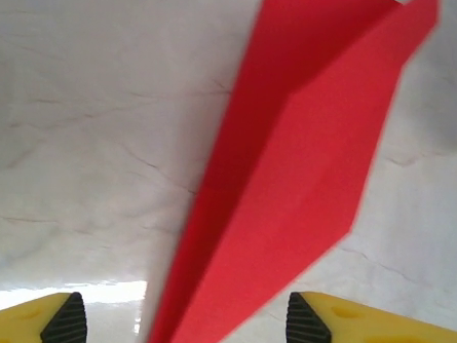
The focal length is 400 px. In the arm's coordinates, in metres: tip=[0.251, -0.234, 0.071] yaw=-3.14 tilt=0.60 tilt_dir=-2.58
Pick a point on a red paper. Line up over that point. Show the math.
Red paper: at (333, 41)
Going straight down, the gripper lands at: (104, 242)
Gap right in the image ≈ 0.104 m
Gap up in the image ≈ 0.073 m
Image right, in the arm's axes = (cos(yaw), sin(yaw)) = (cos(-3.14), sin(-3.14)) = (-1.000, -0.002)
Image up, in the arm's axes = (-sin(yaw), cos(yaw)) = (0.002, -1.000)
Move = gap right * image right + gap up * image up = 0.104 * (-1.000, -0.002) + 0.073 * (0.002, -1.000) = (-0.104, -0.073) m
New position = tip + move = (0.251, -0.234) + (-0.104, -0.073) = (0.147, -0.307) m
Length of the move = sqrt((-0.104)^2 + (-0.073)^2) = 0.127 m
Lined up before moving (within 0.02 m)? 0.127 >= 0.02, so no
